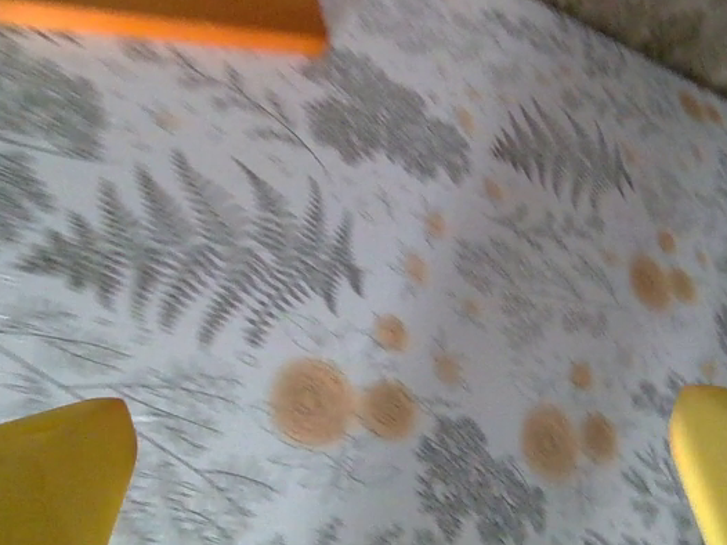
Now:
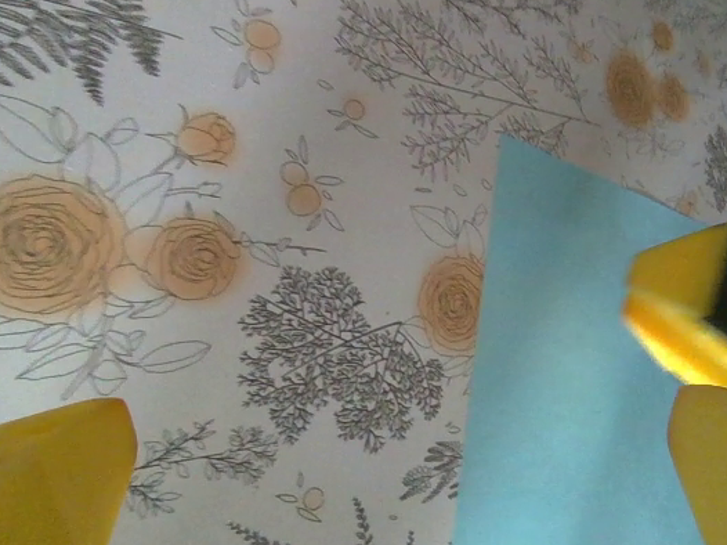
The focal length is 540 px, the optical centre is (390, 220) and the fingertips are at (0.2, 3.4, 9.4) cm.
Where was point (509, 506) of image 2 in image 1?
out of view
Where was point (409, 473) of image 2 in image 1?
out of view
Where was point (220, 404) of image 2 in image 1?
[406, 511]
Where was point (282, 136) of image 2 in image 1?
[431, 329]
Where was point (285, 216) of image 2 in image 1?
[436, 382]
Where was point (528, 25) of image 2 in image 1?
[572, 245]
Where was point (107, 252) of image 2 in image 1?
[341, 405]
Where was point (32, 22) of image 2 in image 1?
[302, 270]
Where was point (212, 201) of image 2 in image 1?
[395, 373]
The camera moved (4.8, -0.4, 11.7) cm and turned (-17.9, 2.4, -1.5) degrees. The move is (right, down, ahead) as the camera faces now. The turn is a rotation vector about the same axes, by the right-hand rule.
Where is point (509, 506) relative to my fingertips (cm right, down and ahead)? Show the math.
In image 1: out of view, so can't triangulate
Depth ≈ 22.4 cm
Right of the camera ≈ 5.0 cm
Down from the camera ≈ 12.0 cm
From the fingertips = (right, down, depth) − fingertips = (5.0, 12.0, 22.4) − (0.2, 3.4, 9.4) = (4.8, 8.6, 13.0) cm
Would the fingertips close on that exact spot? no
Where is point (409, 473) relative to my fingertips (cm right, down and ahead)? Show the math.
In image 1: out of view, so can't triangulate
Depth ≈ 20.2 cm
Right of the camera = (x − centre x) × depth ÷ focal length = (409 − 390) × 20.2 ÷ 540 = 0.7 cm
Down from the camera = (y − centre y) × depth ÷ focal length = (473 − 220) × 20.2 ÷ 540 = 9.5 cm
From the fingertips = (right, down, depth) − fingertips = (0.7, 9.5, 20.2) − (0.2, 3.4, 9.4) = (0.5, 6.1, 10.8) cm
Would the fingertips close on that exact spot? no
